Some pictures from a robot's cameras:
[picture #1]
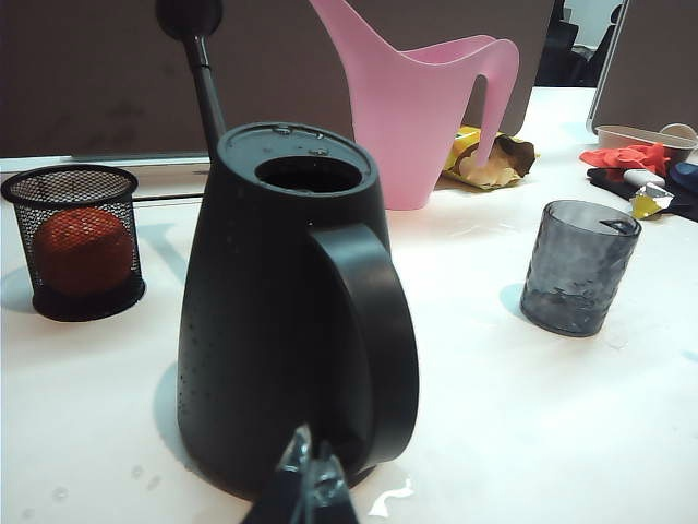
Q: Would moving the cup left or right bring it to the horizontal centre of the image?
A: left
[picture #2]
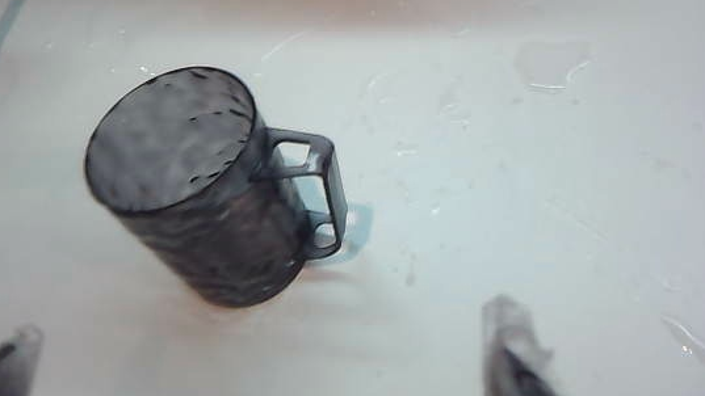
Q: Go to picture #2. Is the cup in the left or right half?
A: left
